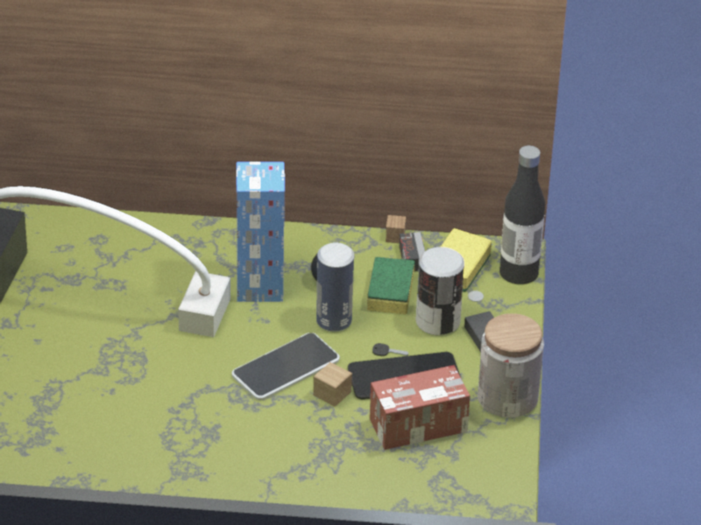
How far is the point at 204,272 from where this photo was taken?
381.7 centimetres

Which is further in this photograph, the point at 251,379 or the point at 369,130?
the point at 369,130

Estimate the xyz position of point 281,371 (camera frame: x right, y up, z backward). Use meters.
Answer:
(-0.099, -0.157, -3.800)

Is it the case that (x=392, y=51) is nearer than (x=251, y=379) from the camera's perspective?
No

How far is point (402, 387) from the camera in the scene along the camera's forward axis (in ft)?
12.098

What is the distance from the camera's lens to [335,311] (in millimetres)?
3849

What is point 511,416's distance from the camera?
3741mm

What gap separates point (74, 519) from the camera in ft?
10.746

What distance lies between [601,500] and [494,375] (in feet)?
3.894

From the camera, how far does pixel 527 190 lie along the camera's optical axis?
386.9 centimetres

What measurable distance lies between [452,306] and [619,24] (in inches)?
89.37

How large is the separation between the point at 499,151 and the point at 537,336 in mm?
731

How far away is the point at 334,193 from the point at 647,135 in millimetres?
1404

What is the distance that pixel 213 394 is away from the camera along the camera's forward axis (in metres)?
3.772

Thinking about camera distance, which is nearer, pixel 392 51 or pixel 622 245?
pixel 392 51

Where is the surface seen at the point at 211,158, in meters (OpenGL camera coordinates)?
(-0.233, 0.174, -4.416)

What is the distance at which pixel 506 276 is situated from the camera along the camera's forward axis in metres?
3.971
